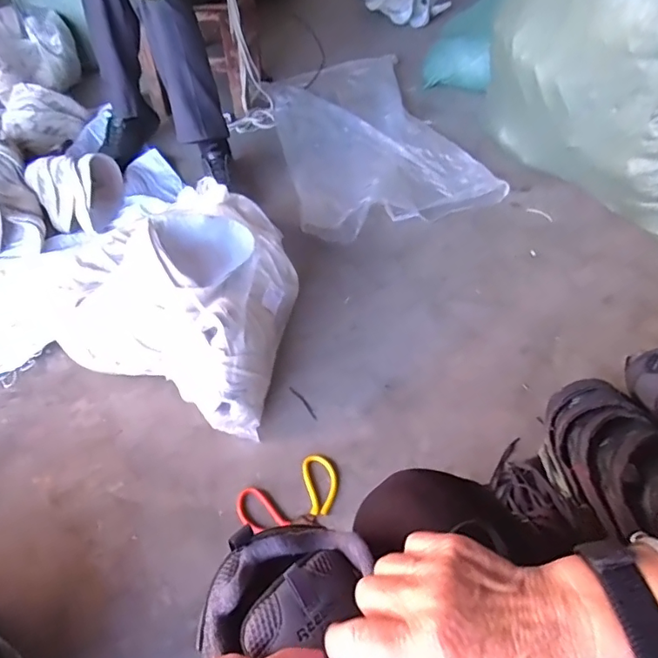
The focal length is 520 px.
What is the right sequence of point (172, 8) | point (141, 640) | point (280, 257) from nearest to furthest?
point (141, 640), point (280, 257), point (172, 8)

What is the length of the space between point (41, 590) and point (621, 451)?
845mm

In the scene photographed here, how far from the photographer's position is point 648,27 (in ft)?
3.183

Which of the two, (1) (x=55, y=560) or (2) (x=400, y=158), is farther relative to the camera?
(2) (x=400, y=158)

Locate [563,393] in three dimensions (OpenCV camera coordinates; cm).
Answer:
(37.2, 10.3, 81.9)

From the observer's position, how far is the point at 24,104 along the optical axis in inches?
57.77

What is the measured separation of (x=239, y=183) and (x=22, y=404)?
0.755 m

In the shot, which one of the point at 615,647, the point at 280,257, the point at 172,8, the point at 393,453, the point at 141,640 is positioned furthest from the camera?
the point at 172,8

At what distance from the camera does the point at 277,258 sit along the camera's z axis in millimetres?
1004

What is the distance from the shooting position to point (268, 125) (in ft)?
5.357

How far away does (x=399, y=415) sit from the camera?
3.060ft

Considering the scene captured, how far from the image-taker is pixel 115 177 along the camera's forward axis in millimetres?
1356

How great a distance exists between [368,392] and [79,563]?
21.29 inches

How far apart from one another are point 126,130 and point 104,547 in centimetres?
113.0

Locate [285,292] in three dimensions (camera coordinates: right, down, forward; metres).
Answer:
(-0.085, -0.073, 1.018)

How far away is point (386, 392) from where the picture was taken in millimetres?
963

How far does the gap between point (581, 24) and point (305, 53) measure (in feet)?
3.297

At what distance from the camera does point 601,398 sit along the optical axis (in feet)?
2.600

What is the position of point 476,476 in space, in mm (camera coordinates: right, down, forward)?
(250, 250, 874)

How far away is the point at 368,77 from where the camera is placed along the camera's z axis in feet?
5.834

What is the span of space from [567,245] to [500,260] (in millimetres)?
163

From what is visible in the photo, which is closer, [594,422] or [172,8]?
[594,422]

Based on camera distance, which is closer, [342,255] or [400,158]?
[342,255]
